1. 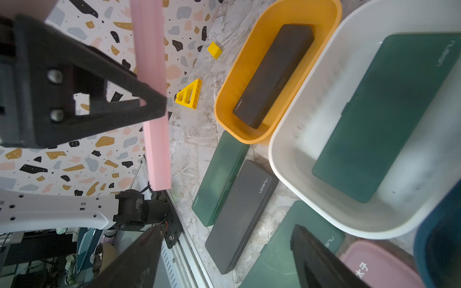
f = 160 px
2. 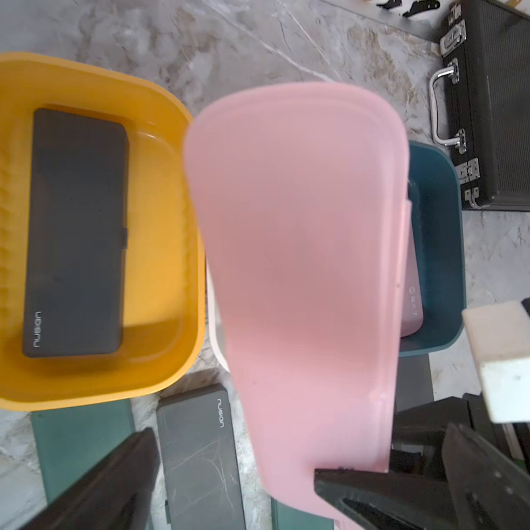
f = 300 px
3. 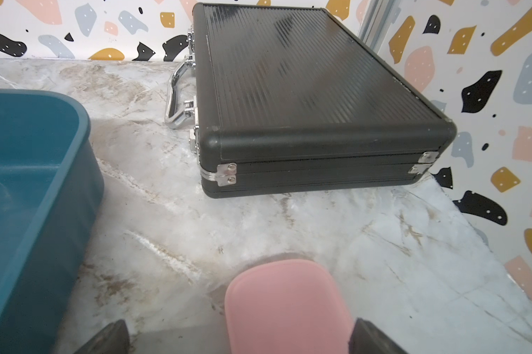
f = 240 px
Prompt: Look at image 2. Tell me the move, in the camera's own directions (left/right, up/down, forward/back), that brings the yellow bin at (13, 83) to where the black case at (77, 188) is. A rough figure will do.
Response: Right by 1 inch, down by 3 inches, forward by 1 inch

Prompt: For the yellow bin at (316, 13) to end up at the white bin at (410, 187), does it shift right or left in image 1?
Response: Right

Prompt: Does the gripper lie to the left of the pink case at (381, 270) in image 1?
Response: Yes

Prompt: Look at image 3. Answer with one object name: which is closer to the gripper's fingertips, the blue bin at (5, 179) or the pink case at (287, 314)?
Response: The pink case

